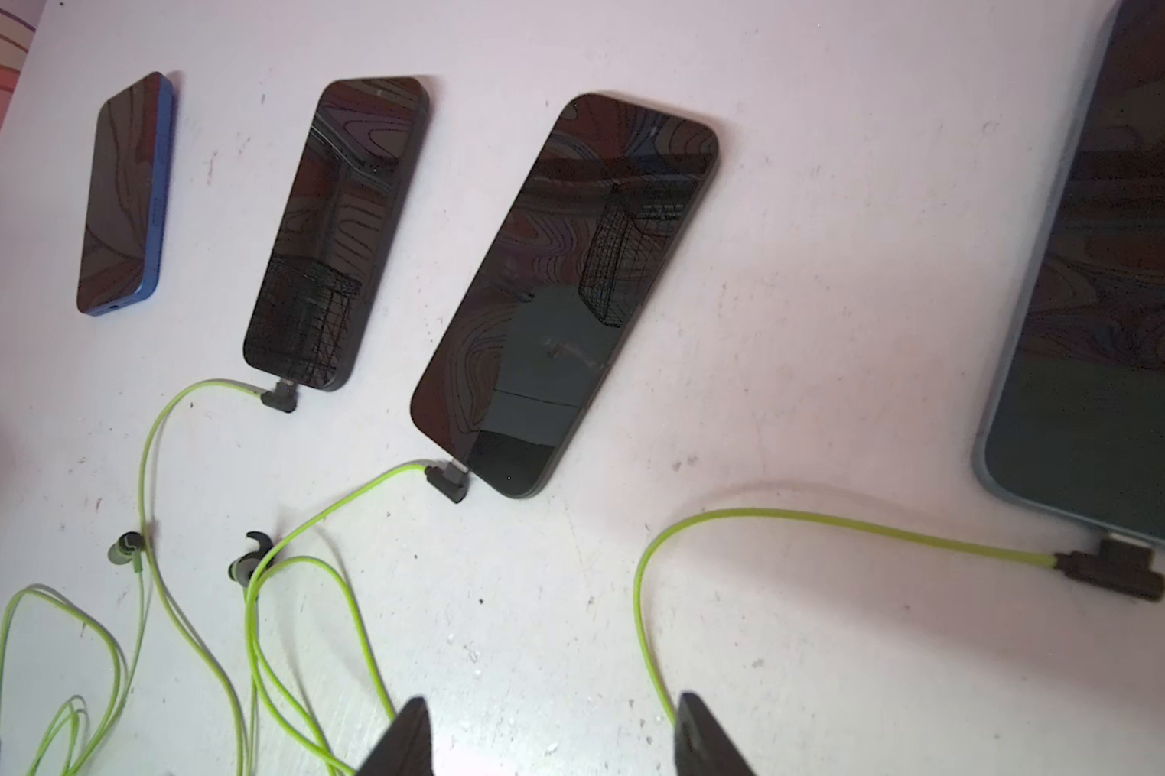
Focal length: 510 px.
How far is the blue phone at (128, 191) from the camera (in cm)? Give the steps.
True size ~ 15.4 cm
Edge pixels: (115, 309), (141, 79)
Size in pixels = sqrt((141 - 115)**2 + (309 - 79)**2) = 231 px
Distance from the camera = focal length * true size / size in pixels = 510 * 15.4 / 231 = 34.0 cm
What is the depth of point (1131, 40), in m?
0.147
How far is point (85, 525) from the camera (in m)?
0.306
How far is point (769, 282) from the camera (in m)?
0.182
